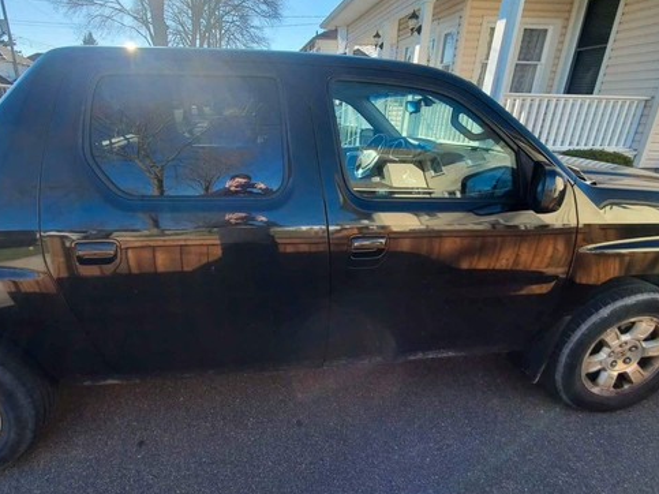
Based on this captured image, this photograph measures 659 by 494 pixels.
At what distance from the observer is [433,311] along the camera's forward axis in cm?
197

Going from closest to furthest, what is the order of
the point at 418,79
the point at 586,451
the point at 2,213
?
1. the point at 2,213
2. the point at 418,79
3. the point at 586,451

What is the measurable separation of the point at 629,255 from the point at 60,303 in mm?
2647

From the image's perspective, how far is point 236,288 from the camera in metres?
1.65

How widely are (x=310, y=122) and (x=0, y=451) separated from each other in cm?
199

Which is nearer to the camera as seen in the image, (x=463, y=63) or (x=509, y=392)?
(x=509, y=392)

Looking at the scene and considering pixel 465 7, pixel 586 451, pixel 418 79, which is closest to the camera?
pixel 418 79

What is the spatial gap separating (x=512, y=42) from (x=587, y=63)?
2945mm

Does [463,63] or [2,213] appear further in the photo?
[463,63]

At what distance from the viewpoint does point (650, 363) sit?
2379mm

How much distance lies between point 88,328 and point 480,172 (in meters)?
1.94

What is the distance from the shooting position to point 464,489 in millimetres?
1855

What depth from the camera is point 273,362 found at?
1914mm

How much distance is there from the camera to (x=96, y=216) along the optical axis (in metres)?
1.40

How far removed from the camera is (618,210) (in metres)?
2.01

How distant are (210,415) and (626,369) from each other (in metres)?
2.27

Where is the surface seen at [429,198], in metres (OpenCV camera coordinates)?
(0.45, -0.23, 1.81)

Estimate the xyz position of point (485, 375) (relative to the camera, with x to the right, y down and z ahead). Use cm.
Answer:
(94, 78, 256)

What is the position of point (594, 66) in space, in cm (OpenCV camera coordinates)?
(464, -323, 715)

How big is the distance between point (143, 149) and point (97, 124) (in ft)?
0.65

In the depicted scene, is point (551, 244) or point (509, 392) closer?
point (551, 244)

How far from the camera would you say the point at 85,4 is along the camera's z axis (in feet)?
51.0

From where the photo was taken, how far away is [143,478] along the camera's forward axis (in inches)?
68.7
